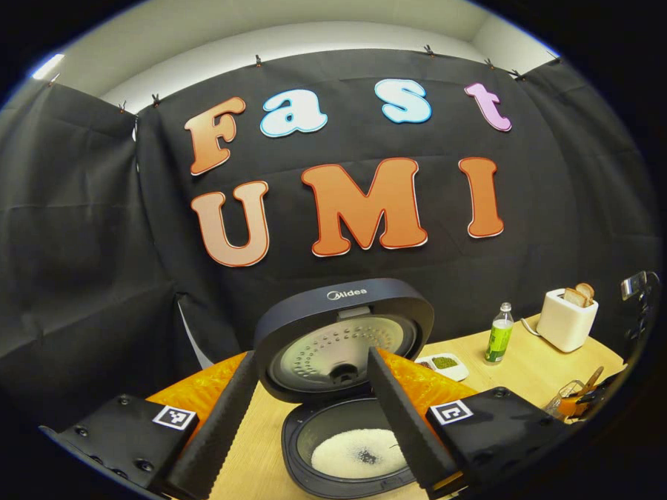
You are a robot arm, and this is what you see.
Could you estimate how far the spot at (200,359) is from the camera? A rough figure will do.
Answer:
approx. 905 millimeters
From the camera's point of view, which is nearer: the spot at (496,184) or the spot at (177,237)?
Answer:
the spot at (496,184)
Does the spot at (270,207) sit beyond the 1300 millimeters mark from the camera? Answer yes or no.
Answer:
no
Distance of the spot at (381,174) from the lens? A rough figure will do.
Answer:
approx. 706 millimeters
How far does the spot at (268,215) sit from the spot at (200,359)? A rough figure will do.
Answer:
approx. 866 millimeters
